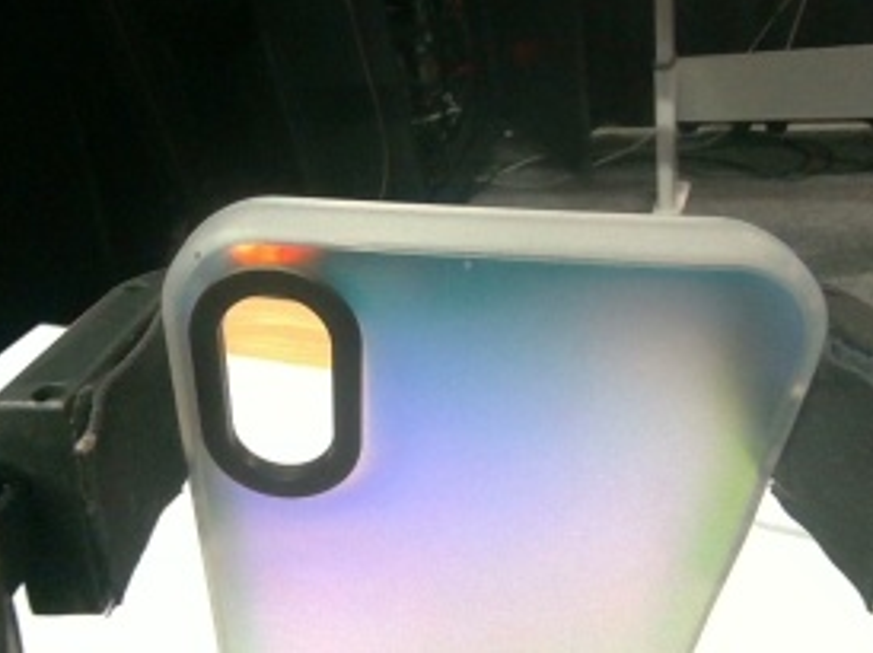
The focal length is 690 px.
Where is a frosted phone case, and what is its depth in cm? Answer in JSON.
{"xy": [584, 355], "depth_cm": 7.2}
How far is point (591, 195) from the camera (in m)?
1.89
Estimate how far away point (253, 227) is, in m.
0.07
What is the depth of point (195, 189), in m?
1.60
